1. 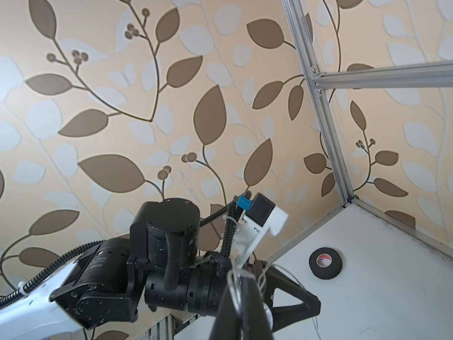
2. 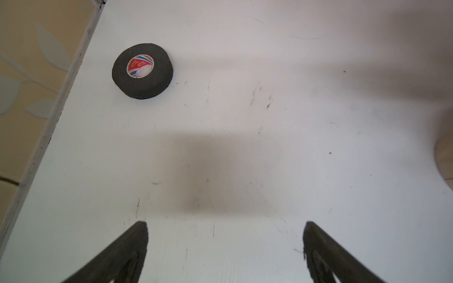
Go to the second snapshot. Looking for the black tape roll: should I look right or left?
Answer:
Left
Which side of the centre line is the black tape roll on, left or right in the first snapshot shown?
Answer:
Right
